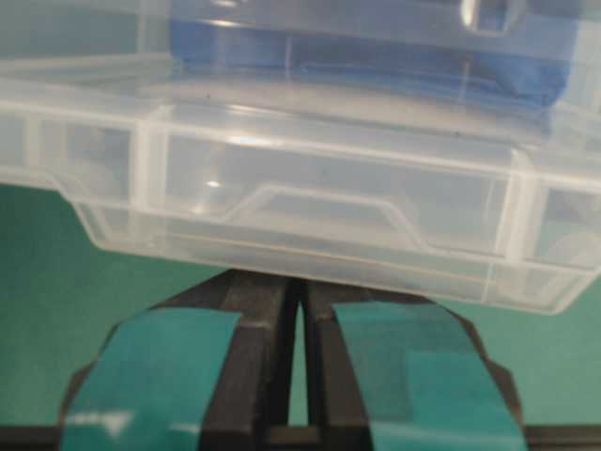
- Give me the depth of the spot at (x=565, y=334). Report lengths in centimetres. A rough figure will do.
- 28 centimetres
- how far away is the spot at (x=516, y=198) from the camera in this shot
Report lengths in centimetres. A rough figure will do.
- 11 centimetres
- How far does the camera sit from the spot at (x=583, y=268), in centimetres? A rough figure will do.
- 11 centimetres
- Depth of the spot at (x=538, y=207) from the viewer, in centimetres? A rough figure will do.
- 10 centimetres
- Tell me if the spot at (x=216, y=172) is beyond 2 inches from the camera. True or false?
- true
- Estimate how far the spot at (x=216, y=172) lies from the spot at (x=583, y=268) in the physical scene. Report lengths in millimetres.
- 68 millimetres
